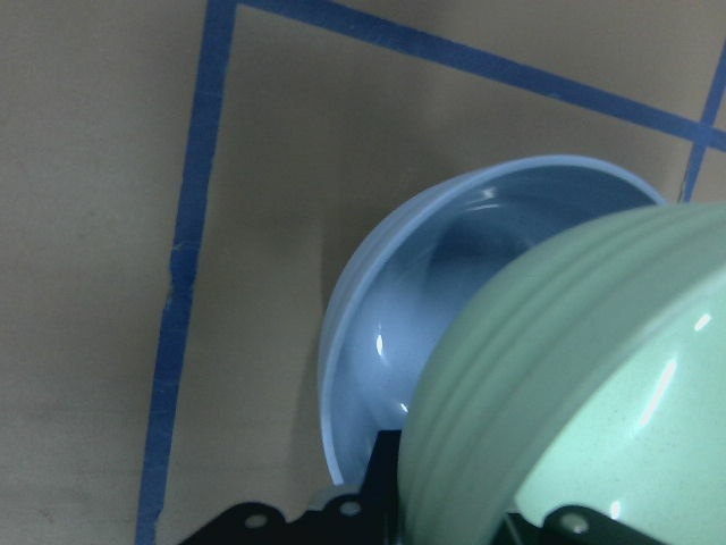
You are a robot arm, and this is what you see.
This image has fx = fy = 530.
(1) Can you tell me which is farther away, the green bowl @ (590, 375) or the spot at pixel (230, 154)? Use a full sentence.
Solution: Comparing the spot at pixel (230, 154) and the green bowl @ (590, 375), the more distant object is the spot at pixel (230, 154).
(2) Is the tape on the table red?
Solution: No, it's blue.
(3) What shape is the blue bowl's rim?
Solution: The blue bowl's rim is round.
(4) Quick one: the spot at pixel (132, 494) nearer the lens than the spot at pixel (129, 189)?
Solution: Nope
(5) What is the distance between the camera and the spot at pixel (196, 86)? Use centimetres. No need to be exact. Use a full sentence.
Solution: The image puts the spot at pixel (196, 86) at a depth of 19 centimeters.
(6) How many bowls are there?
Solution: Two.
